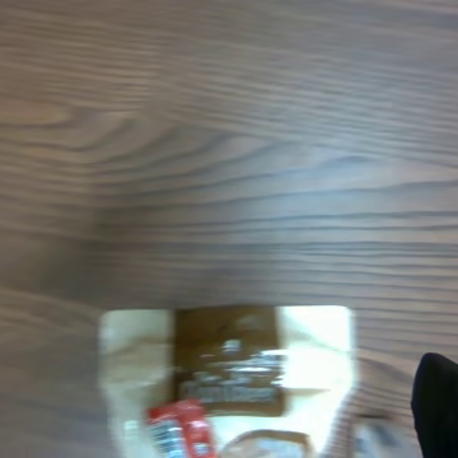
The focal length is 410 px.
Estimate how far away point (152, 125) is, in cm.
26.1
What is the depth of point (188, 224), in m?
0.26
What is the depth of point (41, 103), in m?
0.27
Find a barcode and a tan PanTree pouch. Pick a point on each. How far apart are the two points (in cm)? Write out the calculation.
Barcode: pixel (167, 431), depth ≈ 23.7 cm
Tan PanTree pouch: pixel (255, 360), depth ≈ 24.8 cm
Offset in the image plane ≈ 6.4 cm
Depth offset = 24.8 - 23.7 = 1.1 cm
Straight-line distance = √(offset in the image plane² + depth offset²) = √(6.4² + 1.1²) = 6.5 cm
